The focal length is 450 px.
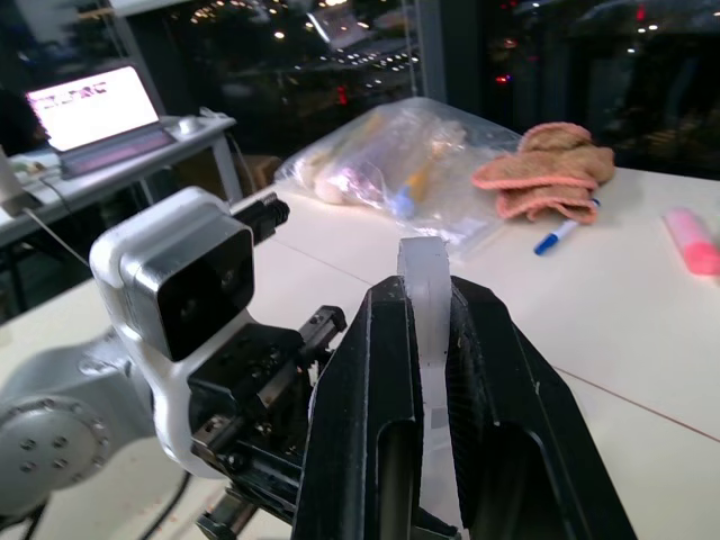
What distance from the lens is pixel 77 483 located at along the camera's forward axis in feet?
0.71

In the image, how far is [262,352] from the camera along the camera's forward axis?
173mm

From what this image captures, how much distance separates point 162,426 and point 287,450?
0.162 feet

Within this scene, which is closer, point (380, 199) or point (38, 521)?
point (38, 521)

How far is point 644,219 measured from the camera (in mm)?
514

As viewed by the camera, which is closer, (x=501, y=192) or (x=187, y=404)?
(x=187, y=404)

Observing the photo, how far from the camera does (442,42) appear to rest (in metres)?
1.05

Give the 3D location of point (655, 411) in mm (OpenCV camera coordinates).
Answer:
(219, 104, 323)

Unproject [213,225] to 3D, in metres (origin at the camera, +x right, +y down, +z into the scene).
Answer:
(-0.049, -0.015, 0.157)

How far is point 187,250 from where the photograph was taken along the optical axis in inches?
5.76

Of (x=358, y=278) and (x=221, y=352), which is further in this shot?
(x=358, y=278)

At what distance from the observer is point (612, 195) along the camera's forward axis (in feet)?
1.88

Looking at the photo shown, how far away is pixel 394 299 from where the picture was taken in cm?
8.0

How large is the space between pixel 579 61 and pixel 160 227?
114.6 centimetres

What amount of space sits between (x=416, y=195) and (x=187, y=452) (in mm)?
507

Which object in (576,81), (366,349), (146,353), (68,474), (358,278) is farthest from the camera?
(576,81)

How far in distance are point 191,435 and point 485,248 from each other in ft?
1.42

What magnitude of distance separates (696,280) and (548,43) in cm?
83.7

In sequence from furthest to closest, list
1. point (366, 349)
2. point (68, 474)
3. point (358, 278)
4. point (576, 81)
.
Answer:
point (576, 81), point (358, 278), point (68, 474), point (366, 349)

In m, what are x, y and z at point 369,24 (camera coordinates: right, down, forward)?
(0.038, -0.612, 1.114)

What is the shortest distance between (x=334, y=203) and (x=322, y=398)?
0.64 meters

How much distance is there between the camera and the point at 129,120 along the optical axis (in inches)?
51.73

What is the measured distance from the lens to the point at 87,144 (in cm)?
127.1
